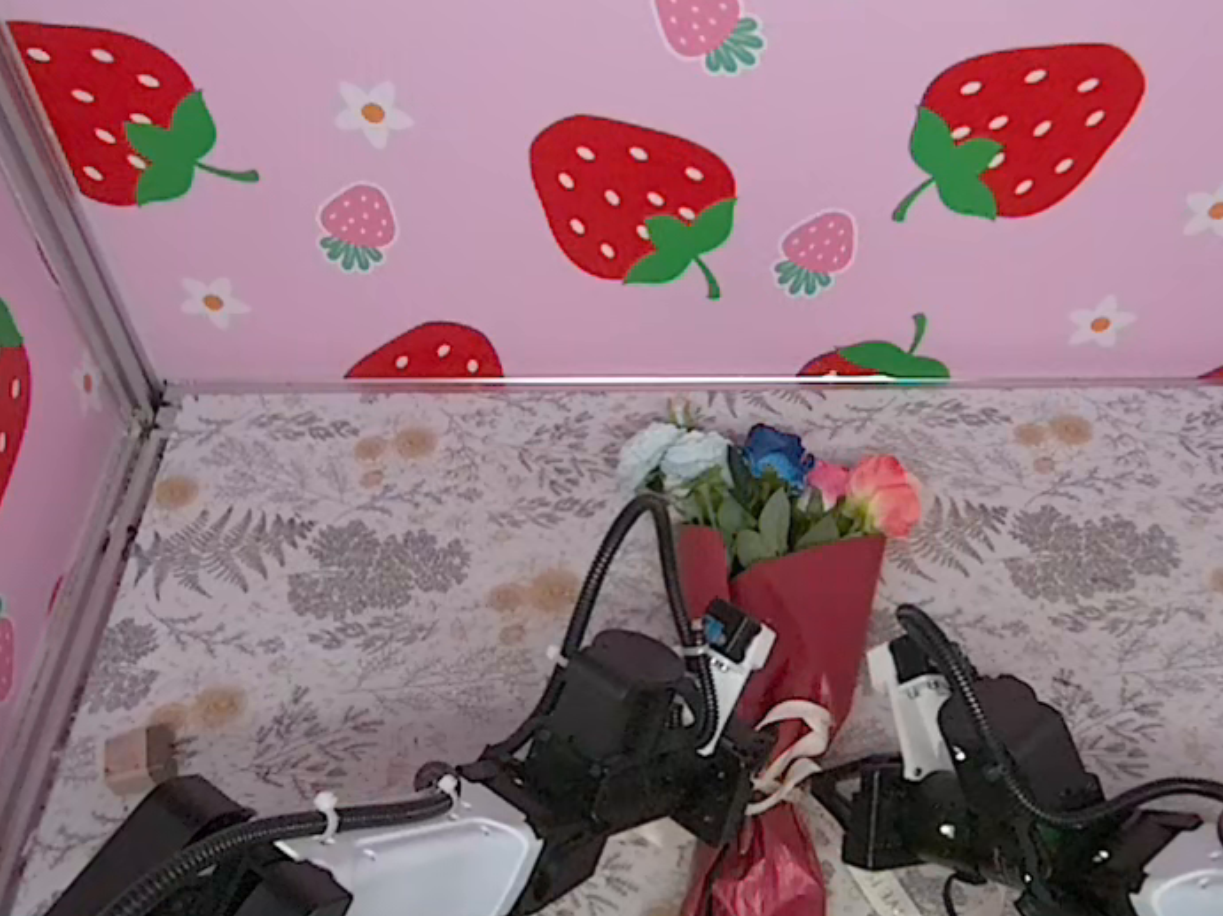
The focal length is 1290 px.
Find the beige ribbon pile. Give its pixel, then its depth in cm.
(796, 771), 90.4 cm
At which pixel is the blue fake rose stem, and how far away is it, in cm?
(770, 450), 110.1 cm
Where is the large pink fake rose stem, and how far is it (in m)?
(895, 491), 1.107 m
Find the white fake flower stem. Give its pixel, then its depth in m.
(679, 456), 1.105 m
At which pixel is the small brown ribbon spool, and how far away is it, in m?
(135, 760), 0.962 m
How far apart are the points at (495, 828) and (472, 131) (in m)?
0.653
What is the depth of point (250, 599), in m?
1.090
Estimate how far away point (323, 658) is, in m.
1.048
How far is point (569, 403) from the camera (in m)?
1.235
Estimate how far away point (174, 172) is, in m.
1.095
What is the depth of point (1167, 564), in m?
1.114
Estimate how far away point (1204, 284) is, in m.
1.192
